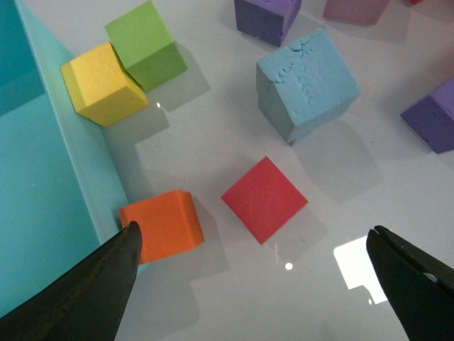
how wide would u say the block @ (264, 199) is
About 5.7 centimeters.
